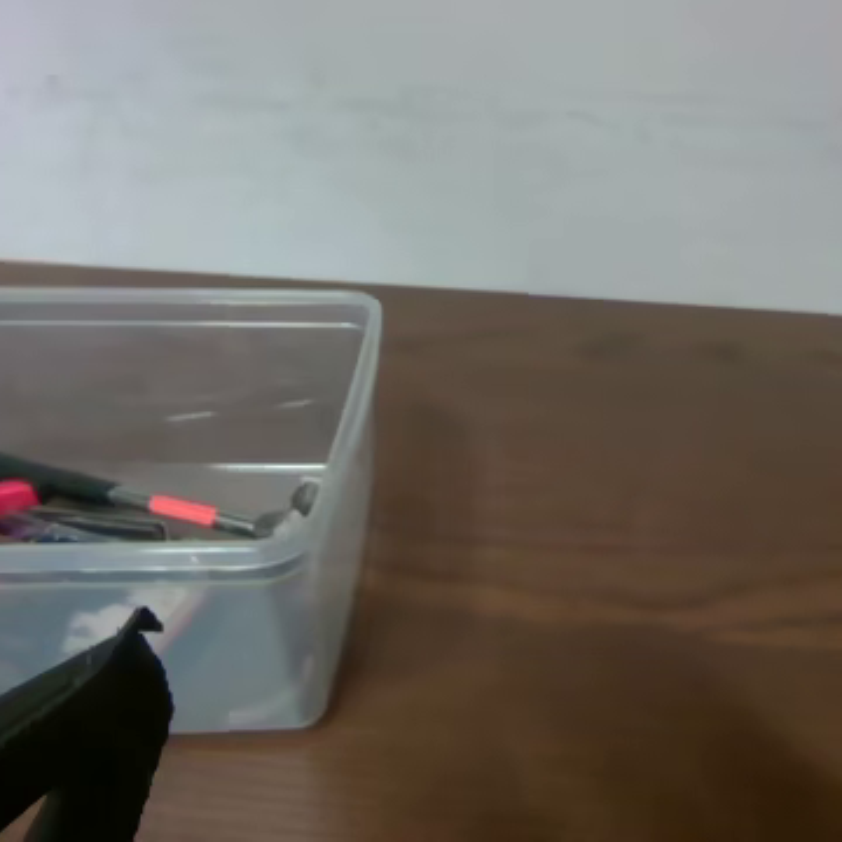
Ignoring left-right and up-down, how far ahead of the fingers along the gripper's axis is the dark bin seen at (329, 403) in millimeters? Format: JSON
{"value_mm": null}
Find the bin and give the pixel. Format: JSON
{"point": [249, 637]}
